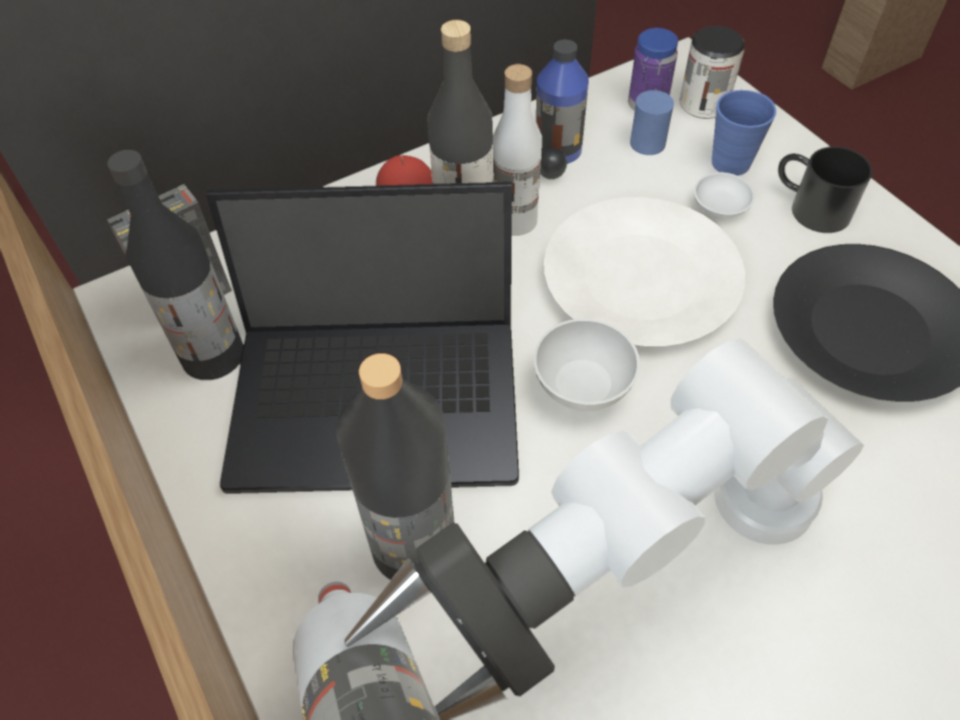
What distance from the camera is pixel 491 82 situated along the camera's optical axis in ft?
5.210

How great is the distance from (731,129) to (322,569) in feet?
2.480

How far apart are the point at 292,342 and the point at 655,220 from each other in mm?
496

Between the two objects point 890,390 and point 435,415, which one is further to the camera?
point 890,390

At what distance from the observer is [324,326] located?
1.033 m

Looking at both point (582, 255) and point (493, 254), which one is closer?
point (493, 254)

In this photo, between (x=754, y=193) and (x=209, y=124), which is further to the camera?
(x=209, y=124)

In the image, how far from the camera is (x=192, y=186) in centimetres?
140.0

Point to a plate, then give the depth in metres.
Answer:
(872, 321), 1.040 metres

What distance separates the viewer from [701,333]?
3.322ft

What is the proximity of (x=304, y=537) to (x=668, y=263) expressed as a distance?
0.563 meters

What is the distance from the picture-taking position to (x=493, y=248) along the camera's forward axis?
957mm

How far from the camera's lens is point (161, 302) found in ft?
2.941

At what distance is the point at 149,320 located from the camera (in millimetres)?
1067

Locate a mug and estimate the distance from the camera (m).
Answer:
(822,197), 1.090 m

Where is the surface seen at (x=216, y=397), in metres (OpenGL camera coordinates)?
(-0.305, -0.043, -0.997)

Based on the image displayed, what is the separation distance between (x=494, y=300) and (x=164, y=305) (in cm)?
36.4

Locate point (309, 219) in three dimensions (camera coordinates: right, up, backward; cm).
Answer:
(-18.3, 15.1, -92.5)

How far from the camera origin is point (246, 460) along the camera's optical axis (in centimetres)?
93.4
